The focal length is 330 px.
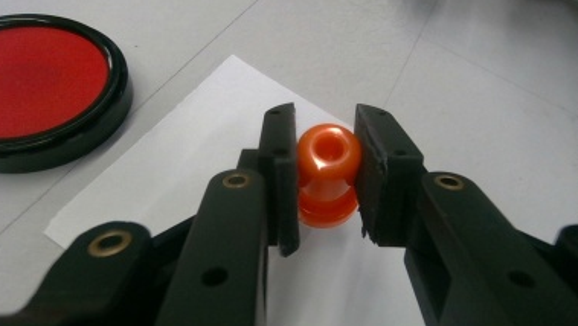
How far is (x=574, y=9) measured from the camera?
0.251 meters

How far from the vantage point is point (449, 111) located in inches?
6.68

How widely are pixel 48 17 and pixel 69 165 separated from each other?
2.60 inches

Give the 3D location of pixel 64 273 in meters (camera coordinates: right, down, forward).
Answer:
(-0.035, 0.017, 0.053)

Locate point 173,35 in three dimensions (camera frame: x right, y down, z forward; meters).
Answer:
(-0.057, -0.063, 0.165)

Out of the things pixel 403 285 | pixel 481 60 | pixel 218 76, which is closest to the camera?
pixel 403 285

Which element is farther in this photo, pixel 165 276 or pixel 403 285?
pixel 403 285

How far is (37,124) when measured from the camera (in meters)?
0.117

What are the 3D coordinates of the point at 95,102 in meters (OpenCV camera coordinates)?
(-0.071, -0.022, 0.124)

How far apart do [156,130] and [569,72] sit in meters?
0.251

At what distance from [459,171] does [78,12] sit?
0.645 feet

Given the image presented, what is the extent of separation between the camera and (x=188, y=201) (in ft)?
0.406

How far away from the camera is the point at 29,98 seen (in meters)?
0.122

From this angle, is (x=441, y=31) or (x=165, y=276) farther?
(x=441, y=31)

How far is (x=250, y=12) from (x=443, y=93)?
0.114m

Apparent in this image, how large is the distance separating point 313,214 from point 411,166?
36mm

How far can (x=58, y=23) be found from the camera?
0.459 feet

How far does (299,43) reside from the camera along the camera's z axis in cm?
17.7

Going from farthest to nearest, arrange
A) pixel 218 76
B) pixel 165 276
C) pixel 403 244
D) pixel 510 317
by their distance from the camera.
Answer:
pixel 218 76
pixel 403 244
pixel 165 276
pixel 510 317

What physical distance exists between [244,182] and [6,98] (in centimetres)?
10.3

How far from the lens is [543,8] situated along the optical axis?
0.801 feet

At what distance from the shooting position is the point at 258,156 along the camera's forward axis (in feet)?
0.263

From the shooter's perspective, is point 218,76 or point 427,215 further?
point 218,76
